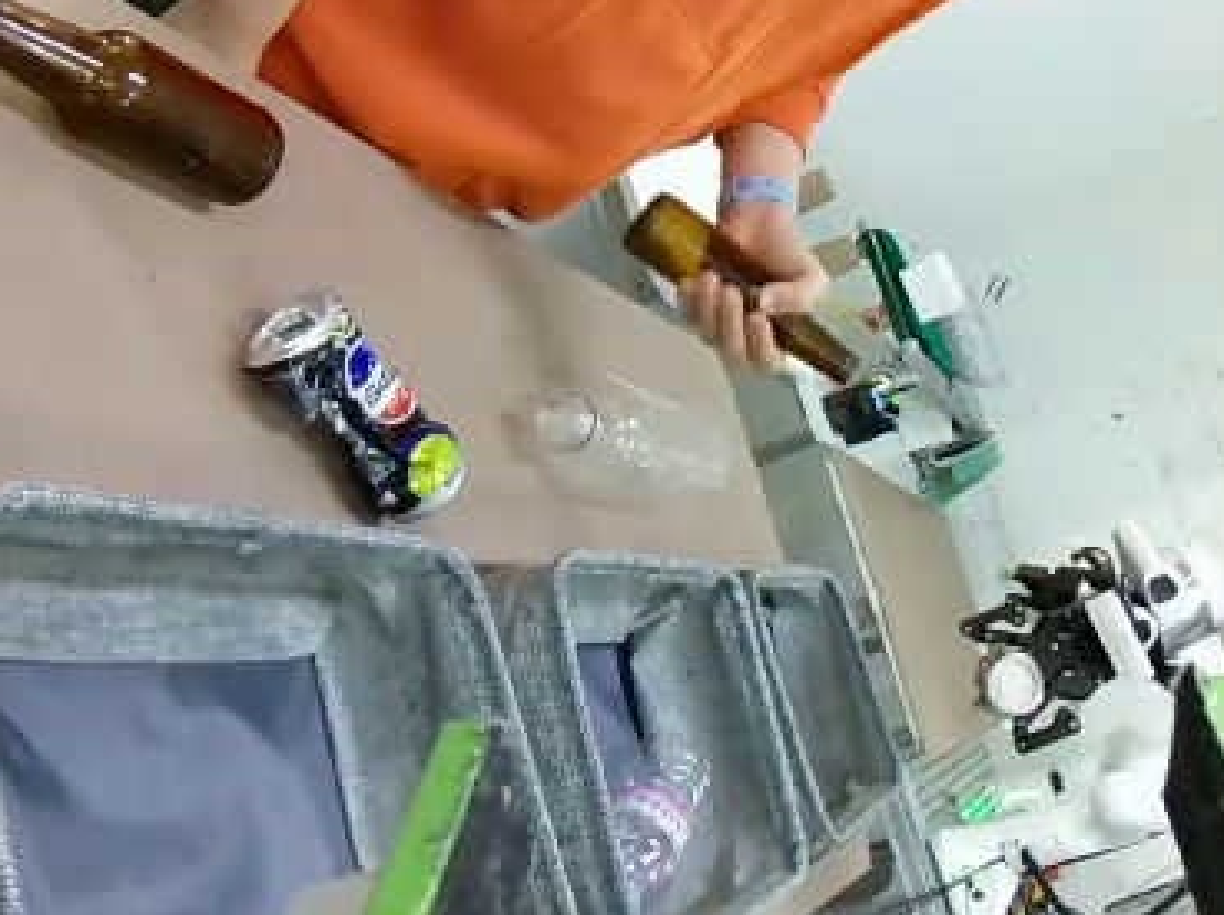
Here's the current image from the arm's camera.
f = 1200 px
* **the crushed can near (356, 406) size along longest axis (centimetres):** 13.1
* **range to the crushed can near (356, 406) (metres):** 0.598
